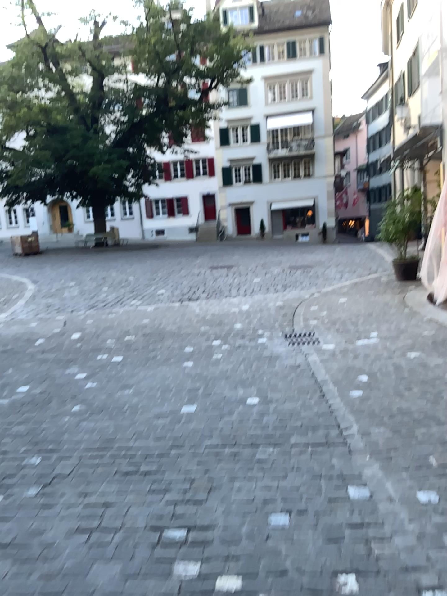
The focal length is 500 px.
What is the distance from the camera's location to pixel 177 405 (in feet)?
12.1

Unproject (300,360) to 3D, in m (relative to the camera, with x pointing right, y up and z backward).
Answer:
(0.73, -0.65, -4.64)

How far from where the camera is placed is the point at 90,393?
400 centimetres

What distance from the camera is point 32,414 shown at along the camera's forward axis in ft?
11.8

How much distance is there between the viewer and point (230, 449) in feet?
9.58

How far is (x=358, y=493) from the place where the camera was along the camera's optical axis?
2381mm

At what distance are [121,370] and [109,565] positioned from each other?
107 inches

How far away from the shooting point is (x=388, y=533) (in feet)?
6.79

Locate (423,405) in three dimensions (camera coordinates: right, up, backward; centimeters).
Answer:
(134, -76, -330)

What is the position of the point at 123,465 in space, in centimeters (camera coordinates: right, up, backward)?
(-55, -97, -278)

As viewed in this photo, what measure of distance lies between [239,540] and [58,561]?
74 centimetres

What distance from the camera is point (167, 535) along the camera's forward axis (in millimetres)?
2129

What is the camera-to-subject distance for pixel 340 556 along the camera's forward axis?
6.40ft

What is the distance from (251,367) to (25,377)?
2.04 m

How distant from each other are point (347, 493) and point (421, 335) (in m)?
2.81

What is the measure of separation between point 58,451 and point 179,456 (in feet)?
2.48

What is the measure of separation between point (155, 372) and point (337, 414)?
182 centimetres

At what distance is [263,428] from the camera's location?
320cm
